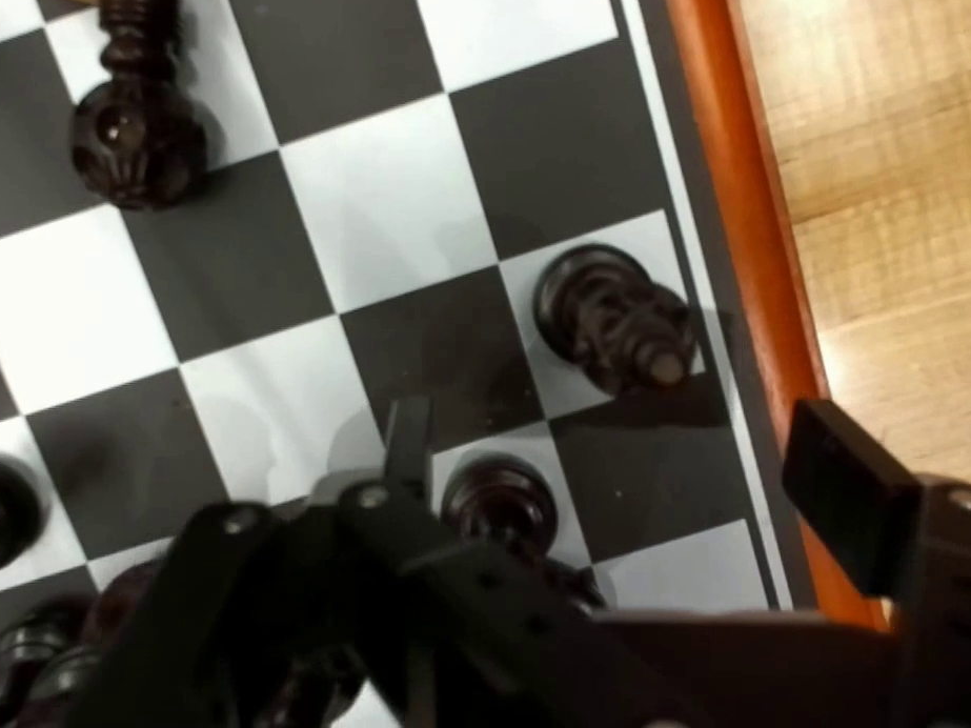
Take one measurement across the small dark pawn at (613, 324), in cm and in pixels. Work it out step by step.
True size ≈ 1.9 cm
Edges: (581, 366), (650, 280)
Size in the image = √((650 − 581)² + (366 − 280)²) = 110 px
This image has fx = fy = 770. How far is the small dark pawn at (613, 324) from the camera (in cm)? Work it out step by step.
Distance = focal length × true size / size in the image = 770 × 1.9 / 110 = 13.3 cm
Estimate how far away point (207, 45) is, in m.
0.17
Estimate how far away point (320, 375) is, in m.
0.18
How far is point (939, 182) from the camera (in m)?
0.19
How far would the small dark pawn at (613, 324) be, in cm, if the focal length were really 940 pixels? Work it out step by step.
Distance = focal length × true size / size in the image = 940 × 1.9 / 110 = 16.2 cm
